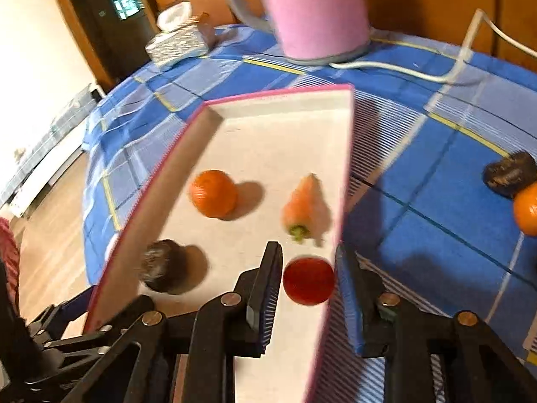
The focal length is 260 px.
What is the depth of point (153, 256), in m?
0.171
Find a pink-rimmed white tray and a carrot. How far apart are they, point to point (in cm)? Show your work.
Pink-rimmed white tray: pixel (267, 140), depth ≈ 26.8 cm
Carrot: pixel (297, 213), depth ≈ 17.6 cm
Offset across the image ≈ 7.2 cm
Depth offset = 26.8 - 17.6 = 9.2 cm
Distance = √(offset across the image² + depth offset²) = √(7.2² + 9.2²) = 11.7 cm
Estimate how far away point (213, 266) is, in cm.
18.3
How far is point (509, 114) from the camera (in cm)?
22.4
